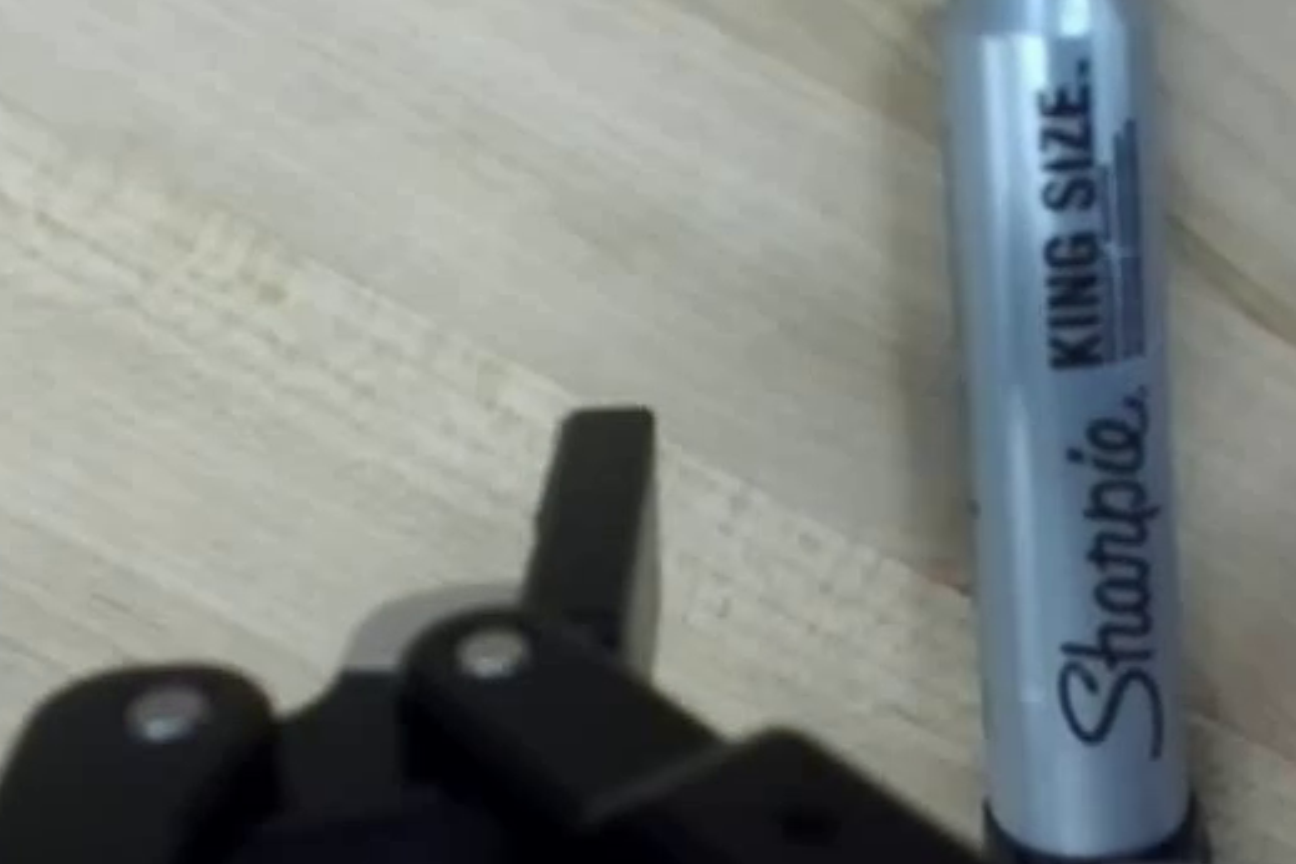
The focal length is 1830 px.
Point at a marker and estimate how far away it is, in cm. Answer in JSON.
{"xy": [1052, 56], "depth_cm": 17.0}
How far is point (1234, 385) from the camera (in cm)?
19.8
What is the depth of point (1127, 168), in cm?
17.2
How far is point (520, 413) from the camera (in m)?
0.196
